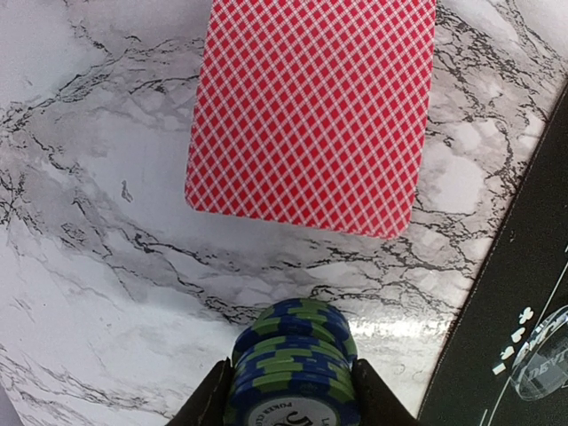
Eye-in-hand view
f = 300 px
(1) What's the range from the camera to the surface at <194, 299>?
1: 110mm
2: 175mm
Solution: 1
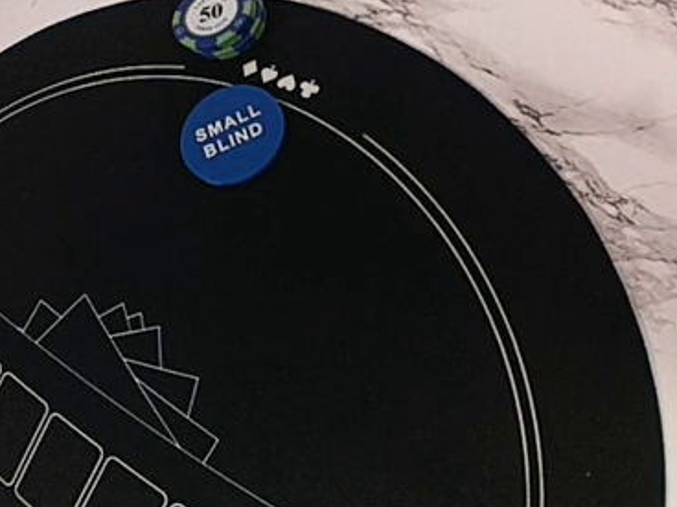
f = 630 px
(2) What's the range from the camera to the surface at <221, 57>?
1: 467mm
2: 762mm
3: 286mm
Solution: 3
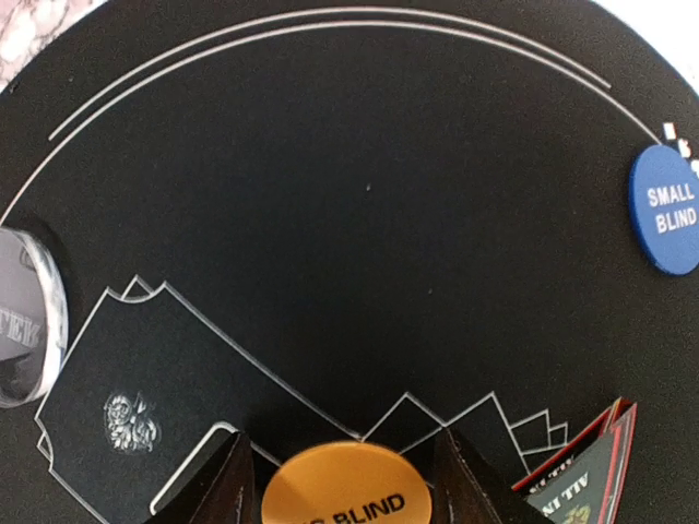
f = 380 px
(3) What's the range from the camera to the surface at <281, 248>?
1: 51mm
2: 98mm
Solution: 2
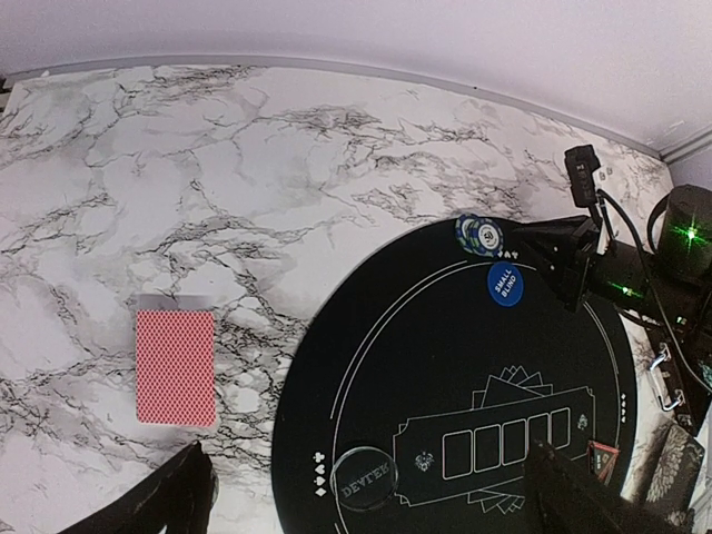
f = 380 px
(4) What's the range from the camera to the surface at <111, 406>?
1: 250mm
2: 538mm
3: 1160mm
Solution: 1
